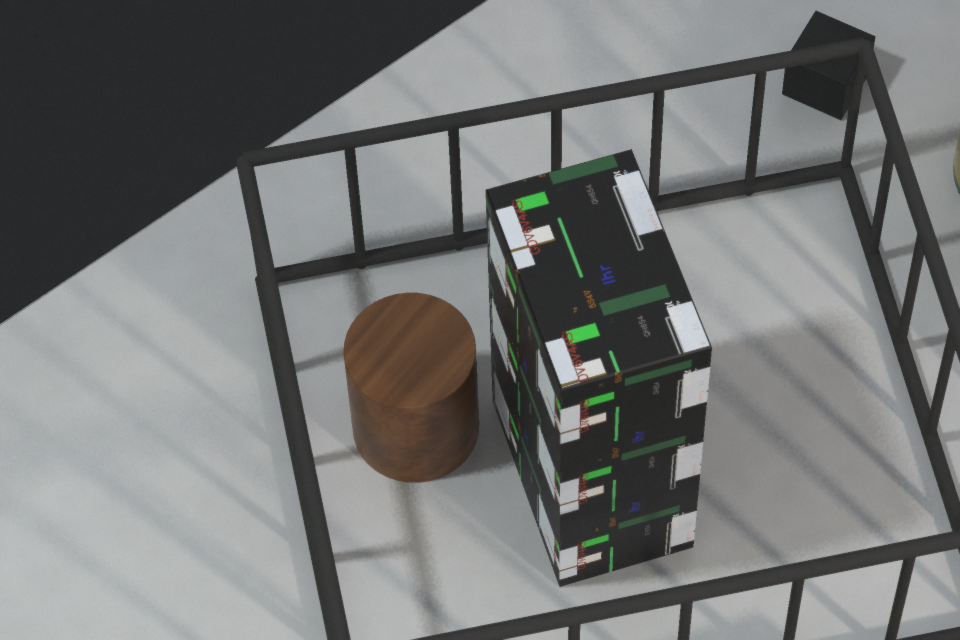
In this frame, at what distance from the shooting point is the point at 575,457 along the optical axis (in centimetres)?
126.0

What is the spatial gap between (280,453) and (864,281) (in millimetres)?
284

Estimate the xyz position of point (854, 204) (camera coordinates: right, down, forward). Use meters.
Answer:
(0.176, -0.054, 1.452)

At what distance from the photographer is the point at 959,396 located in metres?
1.409

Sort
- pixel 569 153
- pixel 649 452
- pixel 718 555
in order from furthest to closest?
1. pixel 569 153
2. pixel 718 555
3. pixel 649 452

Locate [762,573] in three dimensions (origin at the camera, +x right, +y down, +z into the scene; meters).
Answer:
(0.114, 0.102, 1.246)

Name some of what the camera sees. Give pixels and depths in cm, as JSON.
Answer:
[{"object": "block", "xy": [824, 77], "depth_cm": 146.2}, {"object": "box", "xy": [596, 365], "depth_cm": 121.1}]

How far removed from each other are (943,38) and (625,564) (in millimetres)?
327

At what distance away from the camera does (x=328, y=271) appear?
144.2cm

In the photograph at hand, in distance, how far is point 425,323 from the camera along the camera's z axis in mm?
1350

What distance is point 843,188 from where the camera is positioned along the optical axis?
1465 mm

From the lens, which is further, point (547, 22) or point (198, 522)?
point (547, 22)

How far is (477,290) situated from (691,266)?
0.331ft

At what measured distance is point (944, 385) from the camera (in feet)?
4.424

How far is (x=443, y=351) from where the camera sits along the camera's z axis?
4.407ft

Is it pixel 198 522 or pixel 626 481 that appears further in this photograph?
pixel 198 522

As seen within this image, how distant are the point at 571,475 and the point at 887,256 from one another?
9.83 inches

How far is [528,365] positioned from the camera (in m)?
1.271
